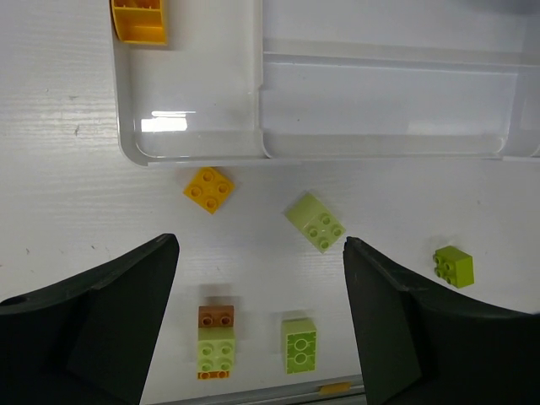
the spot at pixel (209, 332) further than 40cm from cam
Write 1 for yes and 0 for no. 0
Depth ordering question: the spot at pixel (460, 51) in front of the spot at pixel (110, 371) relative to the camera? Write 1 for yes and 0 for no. 0
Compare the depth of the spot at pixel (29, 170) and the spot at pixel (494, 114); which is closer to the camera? The spot at pixel (29, 170).
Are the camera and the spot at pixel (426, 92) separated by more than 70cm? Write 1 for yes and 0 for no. 0
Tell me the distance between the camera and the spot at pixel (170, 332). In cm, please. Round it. 32cm.
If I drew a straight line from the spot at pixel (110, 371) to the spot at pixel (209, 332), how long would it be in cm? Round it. 21cm.
